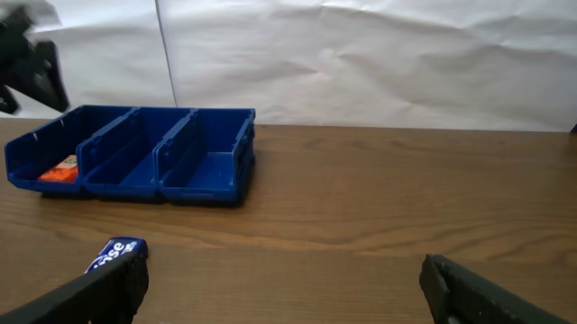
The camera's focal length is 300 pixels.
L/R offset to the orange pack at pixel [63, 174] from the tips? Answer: 31.2 centimeters to the left.
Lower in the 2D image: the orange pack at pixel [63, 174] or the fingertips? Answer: The fingertips.
